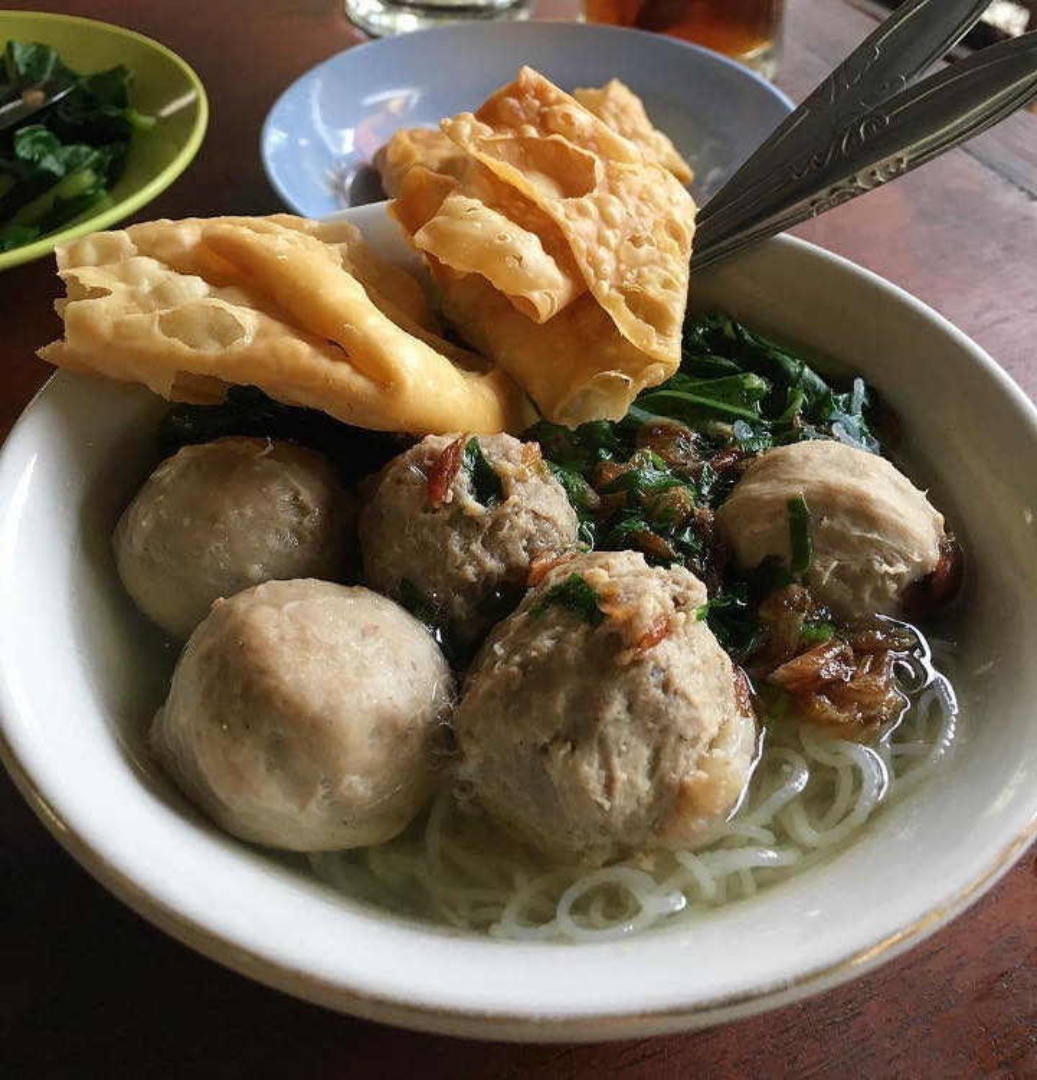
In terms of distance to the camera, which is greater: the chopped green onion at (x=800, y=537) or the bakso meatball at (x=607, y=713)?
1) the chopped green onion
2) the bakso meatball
1
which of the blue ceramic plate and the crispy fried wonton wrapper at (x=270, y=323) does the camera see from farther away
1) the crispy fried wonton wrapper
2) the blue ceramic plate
2
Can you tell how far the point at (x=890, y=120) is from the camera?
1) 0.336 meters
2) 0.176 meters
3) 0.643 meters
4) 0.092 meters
1
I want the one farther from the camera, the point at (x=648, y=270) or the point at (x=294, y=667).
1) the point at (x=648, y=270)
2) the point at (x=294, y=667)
1
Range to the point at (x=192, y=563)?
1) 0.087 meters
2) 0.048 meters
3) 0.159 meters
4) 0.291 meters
4
